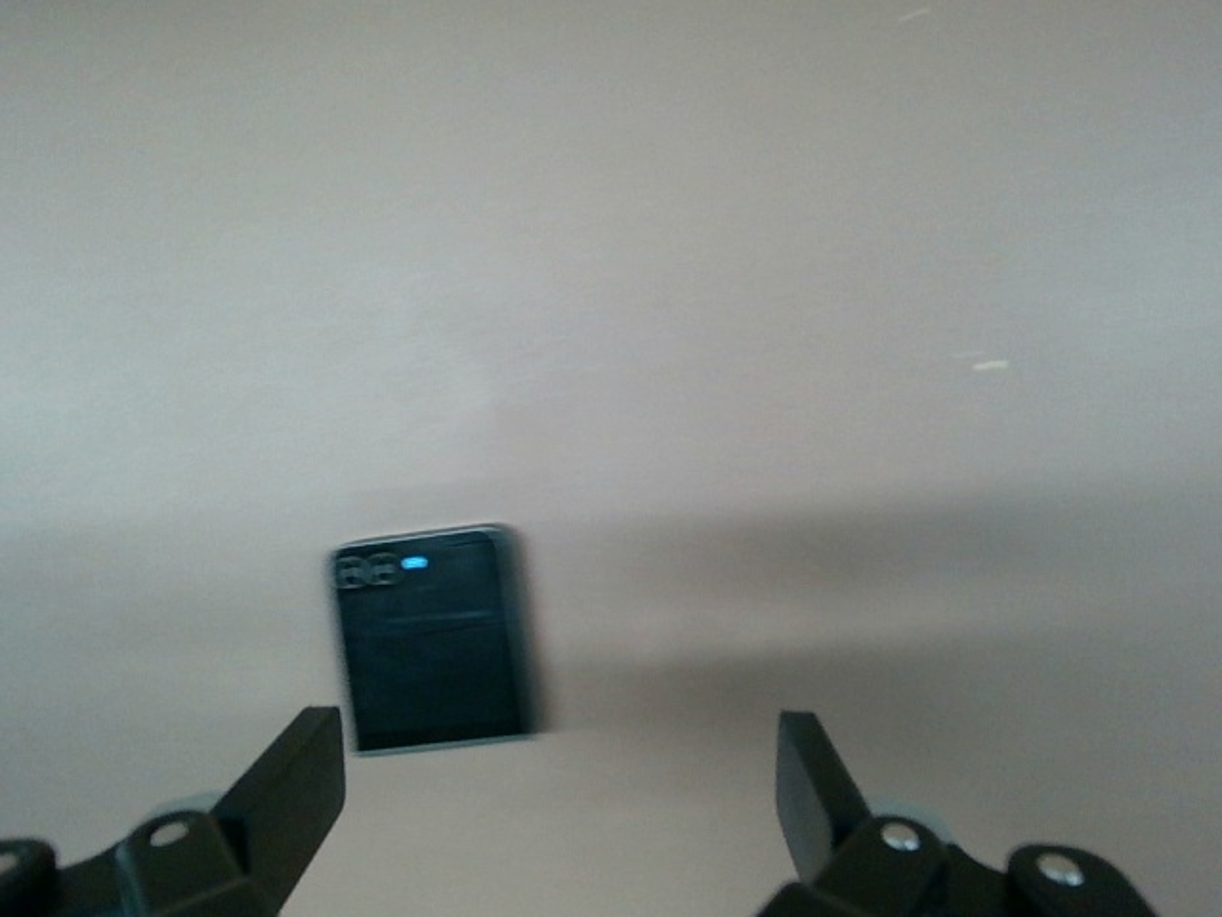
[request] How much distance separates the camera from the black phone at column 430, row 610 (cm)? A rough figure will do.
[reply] About 29cm.
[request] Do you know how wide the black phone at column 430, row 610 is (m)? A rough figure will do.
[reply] Probably around 0.07m.
